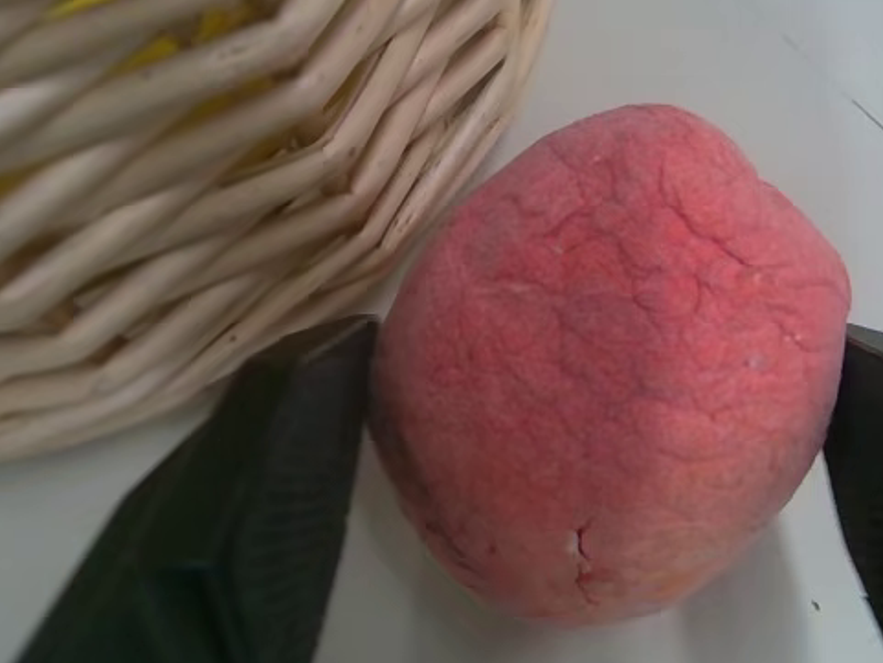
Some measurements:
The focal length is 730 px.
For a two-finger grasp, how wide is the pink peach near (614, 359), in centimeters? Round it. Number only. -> 6
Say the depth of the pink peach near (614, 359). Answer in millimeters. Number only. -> 74
